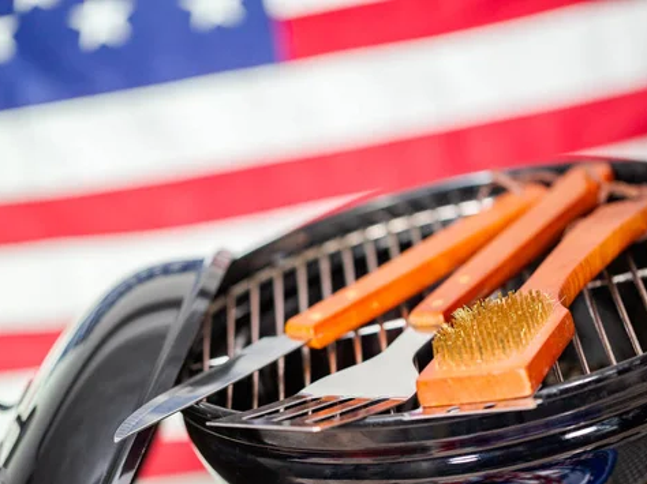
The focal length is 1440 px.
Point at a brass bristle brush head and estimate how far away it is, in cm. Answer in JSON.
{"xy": [492, 329], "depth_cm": 89.4}
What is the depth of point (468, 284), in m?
1.016
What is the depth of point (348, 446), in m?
0.882
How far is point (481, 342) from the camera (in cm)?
88.6
